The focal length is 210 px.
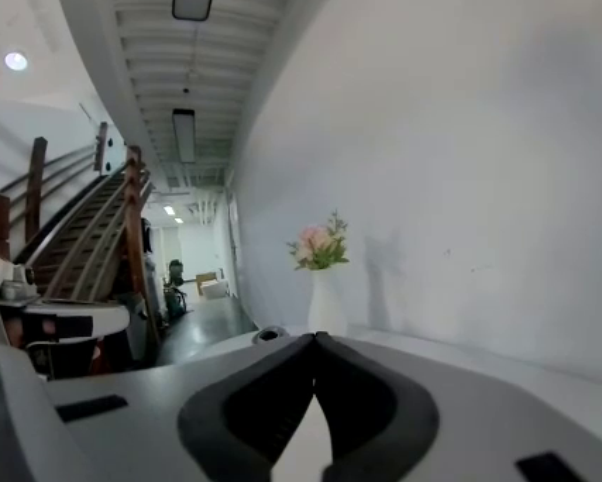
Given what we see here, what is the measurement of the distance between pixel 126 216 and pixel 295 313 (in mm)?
2189

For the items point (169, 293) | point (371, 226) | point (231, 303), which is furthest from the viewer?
point (231, 303)

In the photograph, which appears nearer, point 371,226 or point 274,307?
point 371,226

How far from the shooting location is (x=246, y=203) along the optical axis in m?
2.124

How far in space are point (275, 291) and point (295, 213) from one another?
2.395 ft

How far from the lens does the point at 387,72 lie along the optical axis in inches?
17.46

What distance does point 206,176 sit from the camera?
3.663 meters

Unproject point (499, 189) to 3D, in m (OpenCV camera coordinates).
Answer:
(0.351, -0.088, 0.279)

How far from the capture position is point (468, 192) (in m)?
0.335

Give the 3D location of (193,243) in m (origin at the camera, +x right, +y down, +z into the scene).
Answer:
(-2.266, 0.061, 4.287)

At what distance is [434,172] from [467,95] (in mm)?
176

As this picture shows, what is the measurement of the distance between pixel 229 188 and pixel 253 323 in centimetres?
202.2

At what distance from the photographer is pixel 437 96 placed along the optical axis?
13.54 inches

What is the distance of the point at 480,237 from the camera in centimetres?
32.8

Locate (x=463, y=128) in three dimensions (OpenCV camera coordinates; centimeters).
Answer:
(31.6, -21.9, 31.6)

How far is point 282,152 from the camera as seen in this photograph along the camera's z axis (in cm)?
113.9

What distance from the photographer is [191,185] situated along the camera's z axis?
374.4 cm

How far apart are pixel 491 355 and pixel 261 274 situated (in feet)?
5.739

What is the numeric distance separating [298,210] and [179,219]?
13.461 feet

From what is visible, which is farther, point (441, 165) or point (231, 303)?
point (231, 303)

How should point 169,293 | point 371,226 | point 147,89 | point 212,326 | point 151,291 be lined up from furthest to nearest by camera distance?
point 169,293 → point 212,326 → point 151,291 → point 147,89 → point 371,226

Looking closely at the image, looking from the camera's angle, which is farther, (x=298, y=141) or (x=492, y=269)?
(x=298, y=141)

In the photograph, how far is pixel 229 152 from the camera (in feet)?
9.684
